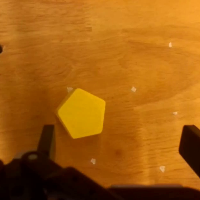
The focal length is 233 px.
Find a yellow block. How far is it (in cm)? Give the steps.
Pixel: (82, 114)
Endpoints: (60, 105), (102, 126)
Size in pixels = √((102 − 60)² + (126 − 105)²) = 47 px
Actual size ≈ 4.4 cm
Distance = focal length × actual size ÷ size in pixels = 233 × 4.4 ÷ 47 = 21.8 cm
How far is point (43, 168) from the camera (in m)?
0.104
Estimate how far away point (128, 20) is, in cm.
23.9
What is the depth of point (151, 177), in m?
0.248
